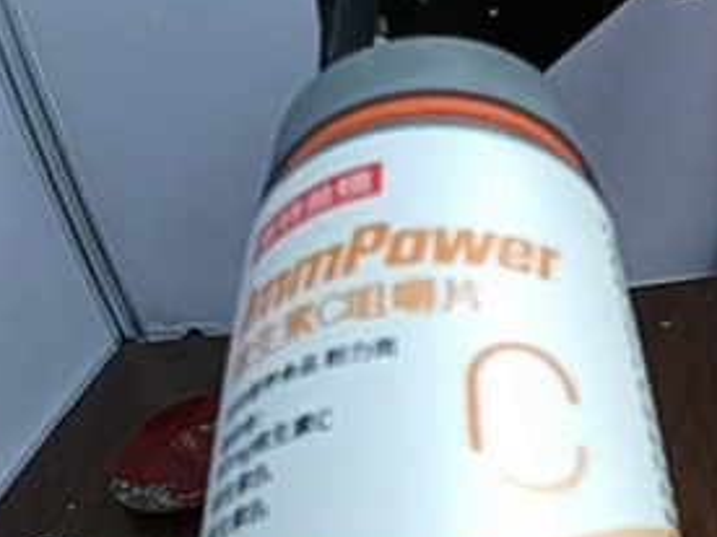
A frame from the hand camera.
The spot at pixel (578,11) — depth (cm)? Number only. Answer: 21.3
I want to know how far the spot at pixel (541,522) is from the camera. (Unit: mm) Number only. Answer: 68
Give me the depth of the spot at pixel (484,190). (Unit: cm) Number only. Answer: 9.7
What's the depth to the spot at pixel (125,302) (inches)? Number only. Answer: 40.5
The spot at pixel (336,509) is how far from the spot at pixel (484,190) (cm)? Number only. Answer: 4.2
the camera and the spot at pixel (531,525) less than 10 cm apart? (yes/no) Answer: Yes.
